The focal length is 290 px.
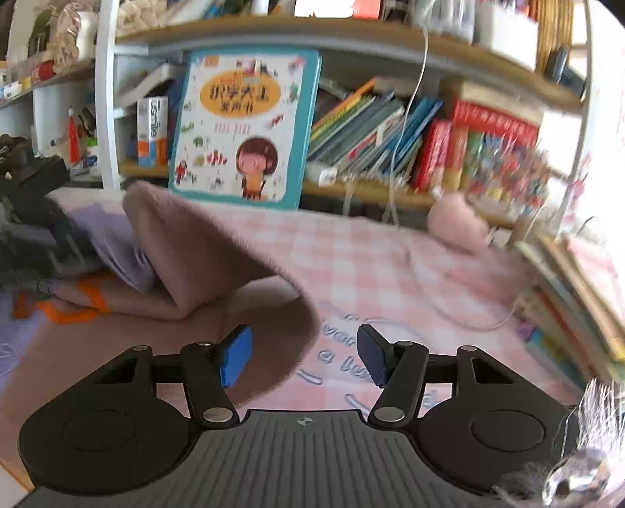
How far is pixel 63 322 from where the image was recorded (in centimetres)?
20.0

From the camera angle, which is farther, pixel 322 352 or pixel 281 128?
pixel 281 128

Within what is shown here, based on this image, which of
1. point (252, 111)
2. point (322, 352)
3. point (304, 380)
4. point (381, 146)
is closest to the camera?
point (304, 380)

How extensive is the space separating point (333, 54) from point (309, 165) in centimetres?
26.7

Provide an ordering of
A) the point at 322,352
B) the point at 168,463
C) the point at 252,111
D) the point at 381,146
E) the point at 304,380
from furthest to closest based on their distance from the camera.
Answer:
the point at 381,146 > the point at 252,111 > the point at 322,352 > the point at 304,380 > the point at 168,463

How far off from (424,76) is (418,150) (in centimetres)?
19.1

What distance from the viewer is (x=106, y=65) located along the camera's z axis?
0.378m

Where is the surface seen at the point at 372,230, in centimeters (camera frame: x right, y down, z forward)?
(10.5, -4.3, 42.4)

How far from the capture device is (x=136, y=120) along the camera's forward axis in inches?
20.92

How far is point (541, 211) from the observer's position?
431 millimetres

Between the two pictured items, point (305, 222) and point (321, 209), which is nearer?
point (305, 222)

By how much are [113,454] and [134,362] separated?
0.042 metres

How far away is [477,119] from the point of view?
1.402 feet

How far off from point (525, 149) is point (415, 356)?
0.565 m

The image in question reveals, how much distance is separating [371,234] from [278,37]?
41.2cm

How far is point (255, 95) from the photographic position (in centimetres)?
42.7

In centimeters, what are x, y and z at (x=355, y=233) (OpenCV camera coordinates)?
(7.7, -3.7, 41.5)

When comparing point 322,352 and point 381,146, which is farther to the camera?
point 381,146

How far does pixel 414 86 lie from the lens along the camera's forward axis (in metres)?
0.466

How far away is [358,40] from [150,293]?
52.0cm

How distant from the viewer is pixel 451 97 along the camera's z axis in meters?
0.436

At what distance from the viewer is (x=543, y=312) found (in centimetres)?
25.1

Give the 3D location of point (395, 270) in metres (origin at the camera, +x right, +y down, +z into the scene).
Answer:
(0.114, 0.012, 0.342)
